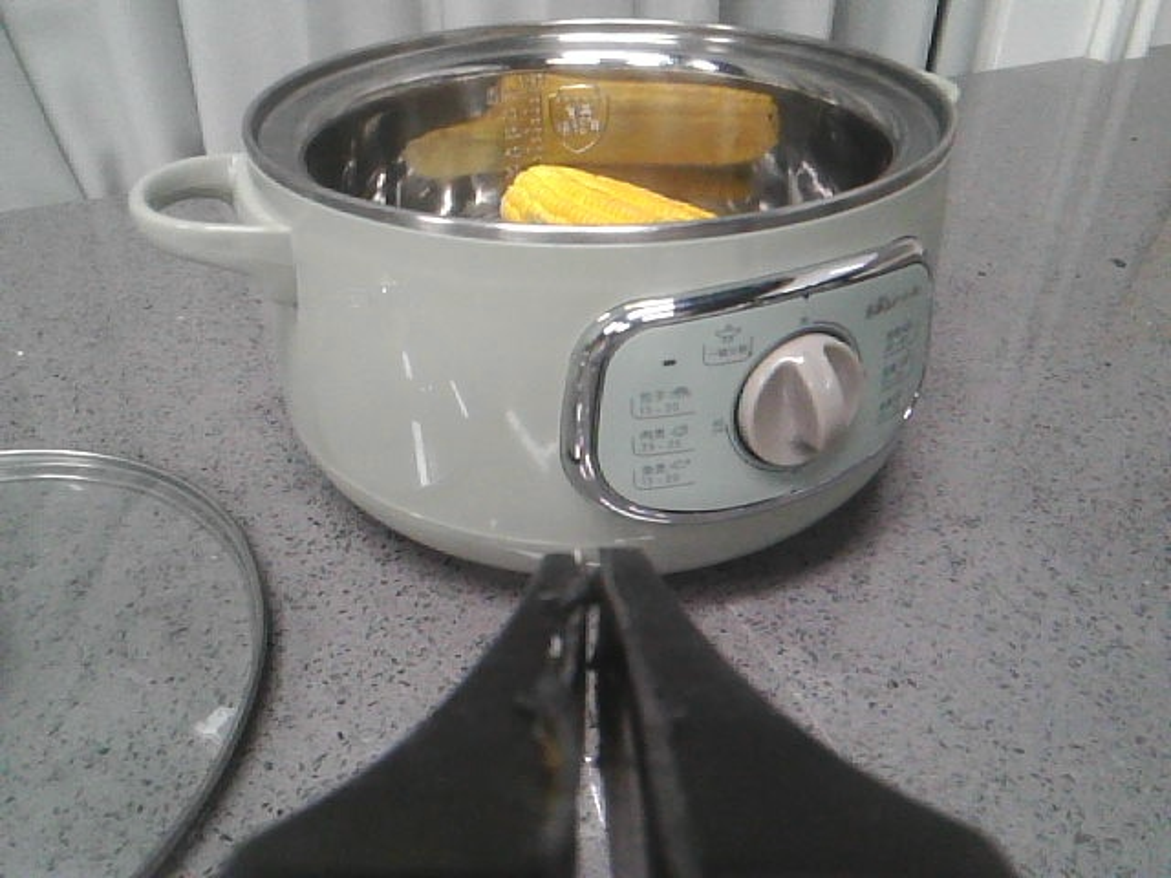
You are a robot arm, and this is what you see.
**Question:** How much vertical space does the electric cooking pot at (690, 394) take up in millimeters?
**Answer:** 147 millimetres

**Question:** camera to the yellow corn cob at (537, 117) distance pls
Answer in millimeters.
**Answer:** 414 millimetres

